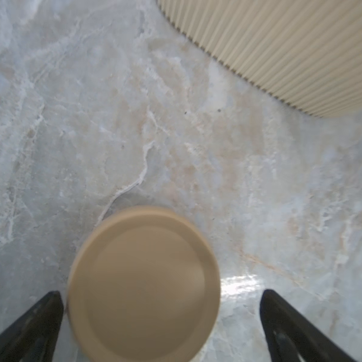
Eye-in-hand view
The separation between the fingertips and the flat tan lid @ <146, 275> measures 1.4 cm.
